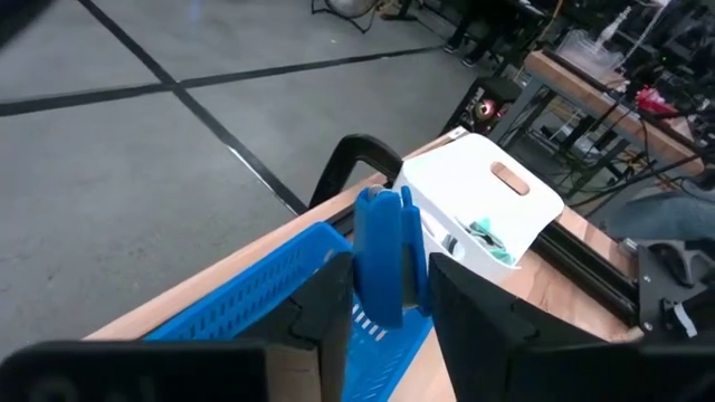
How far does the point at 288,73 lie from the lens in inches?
90.78

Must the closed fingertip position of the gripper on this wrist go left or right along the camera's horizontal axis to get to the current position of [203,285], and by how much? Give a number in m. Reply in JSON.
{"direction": "left", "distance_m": 0.121}

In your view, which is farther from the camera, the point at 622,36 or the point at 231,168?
the point at 622,36

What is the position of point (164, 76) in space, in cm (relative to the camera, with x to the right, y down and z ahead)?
(-97.1, -63.7, 178.7)

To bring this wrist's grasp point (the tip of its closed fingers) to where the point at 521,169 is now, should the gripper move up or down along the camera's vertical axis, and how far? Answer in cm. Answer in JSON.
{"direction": "up", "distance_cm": 6.3}

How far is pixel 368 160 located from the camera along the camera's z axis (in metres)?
0.418

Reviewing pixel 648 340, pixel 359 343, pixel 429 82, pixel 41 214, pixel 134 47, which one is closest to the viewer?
pixel 359 343

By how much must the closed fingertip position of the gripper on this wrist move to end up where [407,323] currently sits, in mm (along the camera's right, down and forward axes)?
(24, 66, 150)

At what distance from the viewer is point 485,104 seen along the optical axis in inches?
84.01

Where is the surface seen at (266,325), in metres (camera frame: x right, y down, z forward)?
(-0.016, 0.021, 0.063)

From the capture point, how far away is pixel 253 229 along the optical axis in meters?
1.364

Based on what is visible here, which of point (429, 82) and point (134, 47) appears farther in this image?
point (429, 82)

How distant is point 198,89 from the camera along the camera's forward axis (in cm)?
181.3

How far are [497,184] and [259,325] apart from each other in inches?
17.40

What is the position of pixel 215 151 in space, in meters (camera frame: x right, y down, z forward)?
(-0.630, -0.231, 1.571)

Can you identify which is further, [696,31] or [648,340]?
[696,31]

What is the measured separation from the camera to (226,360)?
35 millimetres

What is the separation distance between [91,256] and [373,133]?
1.545 meters

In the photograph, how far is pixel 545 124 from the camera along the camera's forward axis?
2.930 m

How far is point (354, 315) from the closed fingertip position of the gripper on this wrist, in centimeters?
18.1

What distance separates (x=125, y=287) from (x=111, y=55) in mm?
1300

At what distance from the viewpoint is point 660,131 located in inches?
54.57

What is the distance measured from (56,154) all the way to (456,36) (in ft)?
12.728

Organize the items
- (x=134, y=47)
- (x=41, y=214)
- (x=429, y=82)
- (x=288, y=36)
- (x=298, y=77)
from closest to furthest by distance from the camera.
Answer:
(x=41, y=214), (x=134, y=47), (x=298, y=77), (x=288, y=36), (x=429, y=82)

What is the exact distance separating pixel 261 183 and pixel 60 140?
2.393 ft

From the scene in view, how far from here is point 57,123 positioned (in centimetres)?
134.9

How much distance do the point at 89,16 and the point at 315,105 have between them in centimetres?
126.1
